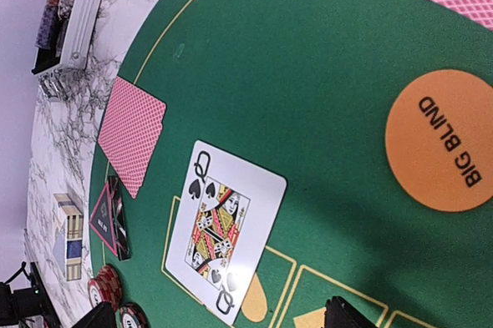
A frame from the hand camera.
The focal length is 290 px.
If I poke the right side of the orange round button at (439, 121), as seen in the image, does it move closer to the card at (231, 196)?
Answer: yes
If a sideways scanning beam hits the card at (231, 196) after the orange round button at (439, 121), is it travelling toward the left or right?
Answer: left
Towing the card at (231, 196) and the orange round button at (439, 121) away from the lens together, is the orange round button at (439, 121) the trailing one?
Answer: yes
